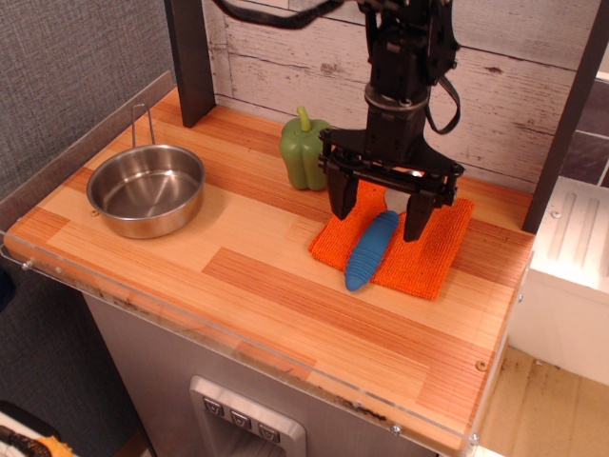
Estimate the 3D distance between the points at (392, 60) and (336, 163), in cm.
9.0
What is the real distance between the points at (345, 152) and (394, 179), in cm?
3.9
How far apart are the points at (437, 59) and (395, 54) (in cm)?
2.5
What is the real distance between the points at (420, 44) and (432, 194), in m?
0.099
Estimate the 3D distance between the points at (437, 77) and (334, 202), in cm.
12.1
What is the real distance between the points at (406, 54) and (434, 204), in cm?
10.9
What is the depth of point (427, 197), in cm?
38.5
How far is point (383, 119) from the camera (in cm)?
36.8
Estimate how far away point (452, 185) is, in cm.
38.6
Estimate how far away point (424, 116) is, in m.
0.399
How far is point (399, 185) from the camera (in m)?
0.402
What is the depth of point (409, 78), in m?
0.341
